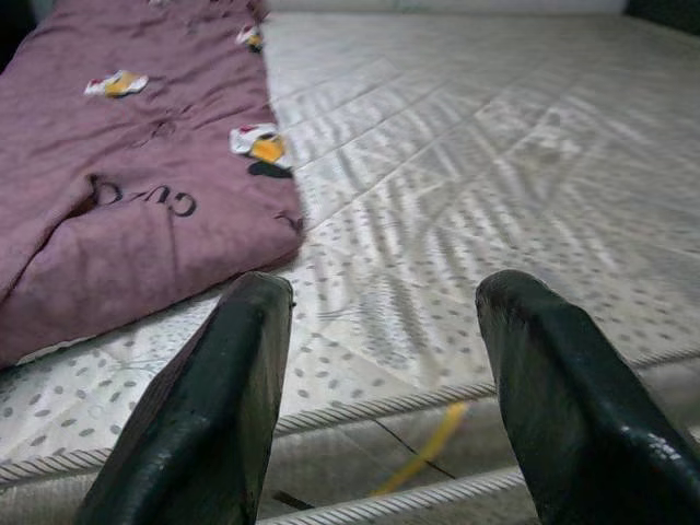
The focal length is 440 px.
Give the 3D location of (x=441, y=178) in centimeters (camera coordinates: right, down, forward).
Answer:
(11.1, -9.9, 55.0)

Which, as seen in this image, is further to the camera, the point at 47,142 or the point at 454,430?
the point at 47,142

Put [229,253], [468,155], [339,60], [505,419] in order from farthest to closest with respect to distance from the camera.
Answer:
[339,60] > [468,155] > [229,253] > [505,419]

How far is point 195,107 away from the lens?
0.640 m

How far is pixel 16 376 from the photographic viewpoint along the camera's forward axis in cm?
30.3

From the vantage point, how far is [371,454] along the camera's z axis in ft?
0.958

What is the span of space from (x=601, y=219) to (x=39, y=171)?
0.620m

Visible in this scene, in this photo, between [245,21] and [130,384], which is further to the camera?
[245,21]

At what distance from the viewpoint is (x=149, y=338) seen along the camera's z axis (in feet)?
1.093

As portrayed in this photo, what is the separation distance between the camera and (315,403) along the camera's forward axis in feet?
0.975

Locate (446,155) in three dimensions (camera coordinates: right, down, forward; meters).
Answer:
(0.129, -0.139, 0.600)

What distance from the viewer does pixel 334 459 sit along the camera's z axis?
28.7 cm

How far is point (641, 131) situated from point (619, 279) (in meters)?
0.423

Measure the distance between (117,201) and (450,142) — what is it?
44.9 centimetres

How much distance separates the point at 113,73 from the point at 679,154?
0.890 m

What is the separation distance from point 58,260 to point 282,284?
0.925 feet

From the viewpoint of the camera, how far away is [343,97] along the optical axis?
76.2cm

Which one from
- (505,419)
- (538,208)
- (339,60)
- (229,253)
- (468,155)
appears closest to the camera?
(505,419)

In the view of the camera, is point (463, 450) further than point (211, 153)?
No

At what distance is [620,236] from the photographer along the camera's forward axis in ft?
1.535

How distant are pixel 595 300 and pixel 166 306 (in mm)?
363

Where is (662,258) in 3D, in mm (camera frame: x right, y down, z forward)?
(309, 0, 440)

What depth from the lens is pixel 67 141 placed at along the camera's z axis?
1.778ft
